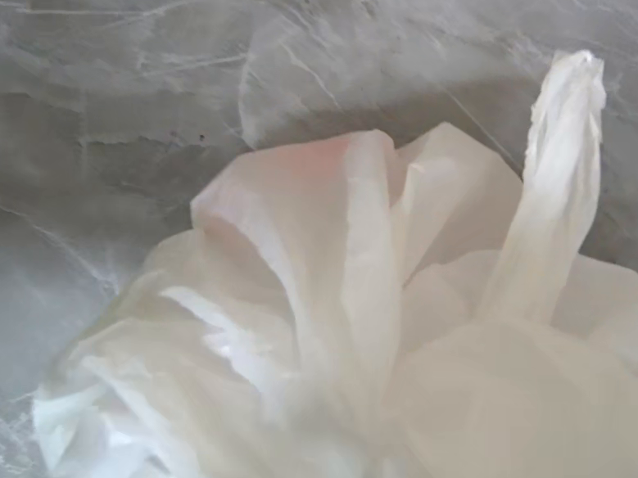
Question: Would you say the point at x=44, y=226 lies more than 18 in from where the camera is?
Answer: Nope.

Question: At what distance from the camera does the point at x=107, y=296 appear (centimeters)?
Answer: About 30.9 cm.

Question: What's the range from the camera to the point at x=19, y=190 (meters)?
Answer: 0.336 m, roughly.

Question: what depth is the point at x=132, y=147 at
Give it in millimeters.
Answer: Looks like 323 mm.

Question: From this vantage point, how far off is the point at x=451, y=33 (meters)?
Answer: The point at x=451, y=33 sits about 0.289 m away.

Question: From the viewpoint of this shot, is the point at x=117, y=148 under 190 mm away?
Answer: Nope.

